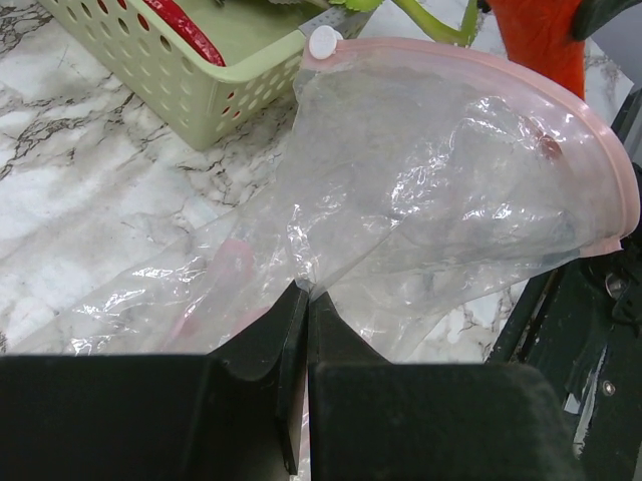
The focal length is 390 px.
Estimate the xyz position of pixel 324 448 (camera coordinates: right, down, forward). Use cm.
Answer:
(0.0, 1.5, 2.9)

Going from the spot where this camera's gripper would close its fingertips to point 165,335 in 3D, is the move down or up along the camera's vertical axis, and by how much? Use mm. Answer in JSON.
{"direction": "down", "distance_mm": 30}

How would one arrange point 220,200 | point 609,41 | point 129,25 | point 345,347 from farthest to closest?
1. point 609,41
2. point 220,200
3. point 129,25
4. point 345,347

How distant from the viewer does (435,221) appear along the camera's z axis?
13.9 centimetres

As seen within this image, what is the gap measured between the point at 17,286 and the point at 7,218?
37 mm

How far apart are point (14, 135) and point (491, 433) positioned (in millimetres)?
275

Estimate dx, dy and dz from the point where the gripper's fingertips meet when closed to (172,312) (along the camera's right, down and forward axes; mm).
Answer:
(-77, 18, 66)

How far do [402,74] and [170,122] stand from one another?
0.16 m

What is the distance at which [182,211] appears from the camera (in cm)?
24.0

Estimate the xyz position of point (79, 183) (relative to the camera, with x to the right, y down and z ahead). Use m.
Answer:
(-0.139, -0.035, 0.223)

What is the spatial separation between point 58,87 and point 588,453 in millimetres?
446

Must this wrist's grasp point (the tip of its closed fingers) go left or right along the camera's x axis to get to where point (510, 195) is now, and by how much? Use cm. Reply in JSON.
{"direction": "right", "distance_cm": 7.1}

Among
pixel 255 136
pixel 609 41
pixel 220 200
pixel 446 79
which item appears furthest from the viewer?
pixel 609 41

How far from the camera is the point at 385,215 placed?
141 millimetres

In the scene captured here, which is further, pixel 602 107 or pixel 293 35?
pixel 602 107

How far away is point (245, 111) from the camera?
258 millimetres

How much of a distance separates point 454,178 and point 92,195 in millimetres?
197

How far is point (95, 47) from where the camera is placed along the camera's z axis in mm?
240

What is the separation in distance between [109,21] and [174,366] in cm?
24.1

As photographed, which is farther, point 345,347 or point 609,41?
point 609,41

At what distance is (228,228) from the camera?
245mm

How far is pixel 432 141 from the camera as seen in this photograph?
0.14 meters

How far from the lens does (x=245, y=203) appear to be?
257 millimetres

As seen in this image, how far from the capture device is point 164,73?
8.26 inches

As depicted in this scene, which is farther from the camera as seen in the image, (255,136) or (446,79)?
(255,136)

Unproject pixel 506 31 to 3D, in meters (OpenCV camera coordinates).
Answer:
(0.069, -0.081, 0.147)

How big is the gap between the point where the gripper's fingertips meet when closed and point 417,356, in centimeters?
15.0
